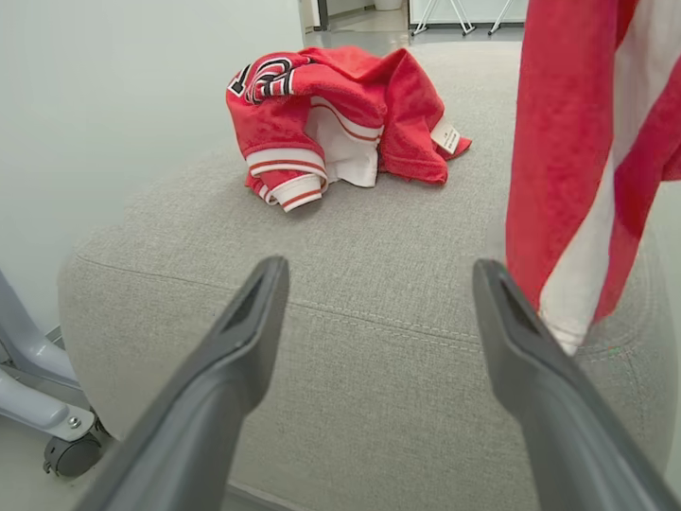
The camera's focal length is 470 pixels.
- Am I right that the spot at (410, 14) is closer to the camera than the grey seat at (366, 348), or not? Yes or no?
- no
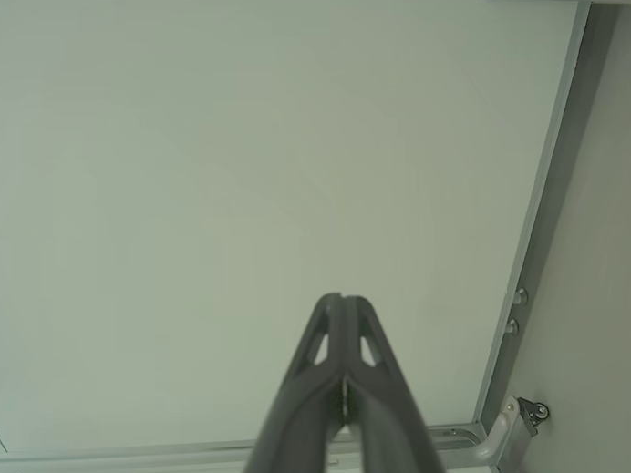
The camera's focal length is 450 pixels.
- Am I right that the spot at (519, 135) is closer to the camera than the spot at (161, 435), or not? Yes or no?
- yes
